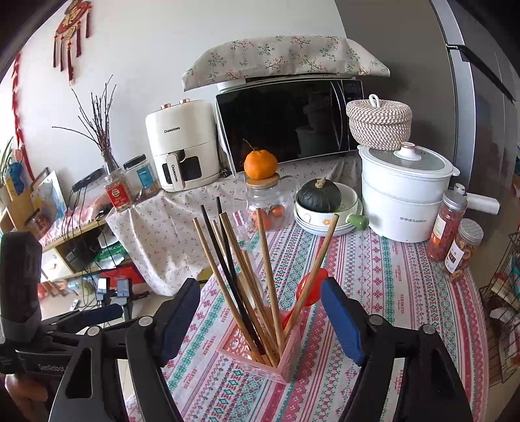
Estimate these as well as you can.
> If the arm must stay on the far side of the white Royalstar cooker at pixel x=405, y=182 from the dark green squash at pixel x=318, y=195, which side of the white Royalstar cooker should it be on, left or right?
Right
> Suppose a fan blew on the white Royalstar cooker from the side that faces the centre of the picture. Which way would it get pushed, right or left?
Right
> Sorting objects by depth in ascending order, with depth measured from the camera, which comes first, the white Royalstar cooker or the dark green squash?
The white Royalstar cooker
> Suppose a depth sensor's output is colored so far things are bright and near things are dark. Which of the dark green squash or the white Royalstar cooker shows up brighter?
The dark green squash
